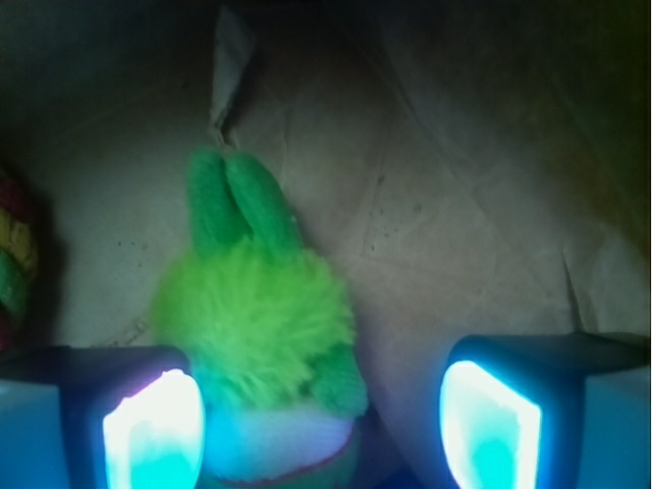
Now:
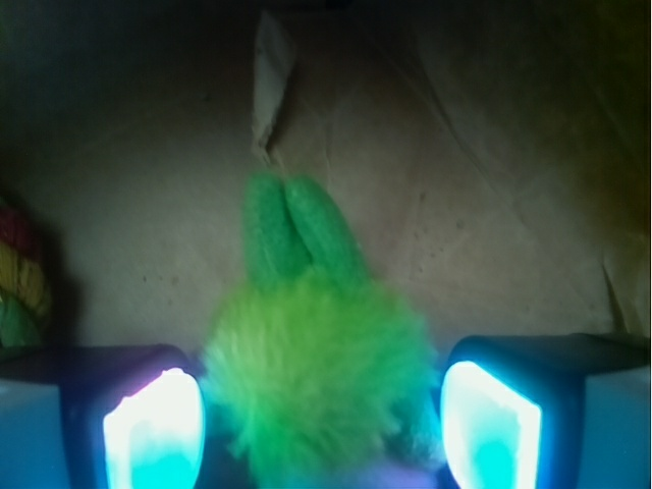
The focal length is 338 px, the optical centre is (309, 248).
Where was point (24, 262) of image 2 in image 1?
[16, 223]
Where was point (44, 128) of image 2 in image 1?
[43, 110]
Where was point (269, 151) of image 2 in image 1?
[225, 132]
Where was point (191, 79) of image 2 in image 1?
[172, 68]
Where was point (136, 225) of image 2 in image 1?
[115, 197]
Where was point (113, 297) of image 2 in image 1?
[92, 259]
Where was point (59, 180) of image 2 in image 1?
[54, 156]
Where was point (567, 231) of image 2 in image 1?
[527, 219]
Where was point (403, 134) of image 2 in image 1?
[366, 120]
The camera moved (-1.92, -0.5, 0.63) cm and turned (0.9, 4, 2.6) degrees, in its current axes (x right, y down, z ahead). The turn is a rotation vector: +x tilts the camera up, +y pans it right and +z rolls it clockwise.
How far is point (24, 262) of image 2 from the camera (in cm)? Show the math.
In image 1: (16, 223)
Lens distortion: too large to triangulate
Depth by eye ≈ 6.8 cm
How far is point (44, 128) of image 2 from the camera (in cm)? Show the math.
In image 1: (43, 110)
Lens distortion: too large to triangulate
Depth by eye ≈ 8.4 cm
